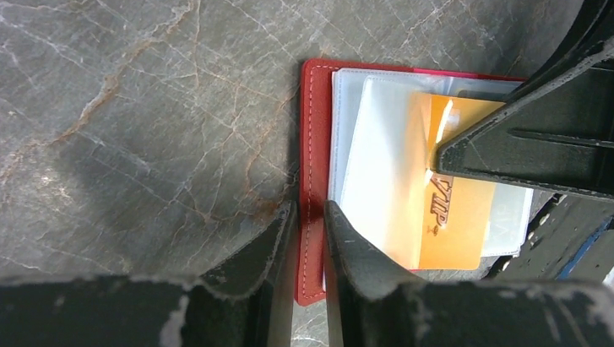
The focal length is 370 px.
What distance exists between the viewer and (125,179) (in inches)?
4.78

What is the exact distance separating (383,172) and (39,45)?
0.432ft

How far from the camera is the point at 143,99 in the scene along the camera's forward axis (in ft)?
0.390

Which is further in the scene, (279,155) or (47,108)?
(279,155)

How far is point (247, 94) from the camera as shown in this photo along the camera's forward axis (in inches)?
5.29

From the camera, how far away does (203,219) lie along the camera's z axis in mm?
136

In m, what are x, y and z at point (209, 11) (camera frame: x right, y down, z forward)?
(-0.033, -0.055, 0.122)

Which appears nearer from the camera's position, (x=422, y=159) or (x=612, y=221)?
(x=422, y=159)

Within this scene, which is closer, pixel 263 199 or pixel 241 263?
pixel 241 263

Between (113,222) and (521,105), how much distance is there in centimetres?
17.2

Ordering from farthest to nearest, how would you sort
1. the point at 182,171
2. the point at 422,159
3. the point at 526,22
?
the point at 526,22 → the point at 422,159 → the point at 182,171

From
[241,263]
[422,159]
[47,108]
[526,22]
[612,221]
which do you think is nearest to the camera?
[241,263]

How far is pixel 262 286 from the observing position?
0.226 ft

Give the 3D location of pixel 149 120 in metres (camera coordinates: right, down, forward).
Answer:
(-0.052, -0.018, 0.121)

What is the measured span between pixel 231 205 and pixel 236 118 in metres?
0.033

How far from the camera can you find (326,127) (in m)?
0.150

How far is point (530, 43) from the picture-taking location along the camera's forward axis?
0.203m

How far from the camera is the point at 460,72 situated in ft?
0.589

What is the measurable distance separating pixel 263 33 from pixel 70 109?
0.068 meters

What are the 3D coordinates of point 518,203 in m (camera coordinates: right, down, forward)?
(0.119, 0.017, 0.202)

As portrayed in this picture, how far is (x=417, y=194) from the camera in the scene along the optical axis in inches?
6.85

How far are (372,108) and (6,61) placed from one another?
0.125 meters

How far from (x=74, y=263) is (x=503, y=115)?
17.9 centimetres
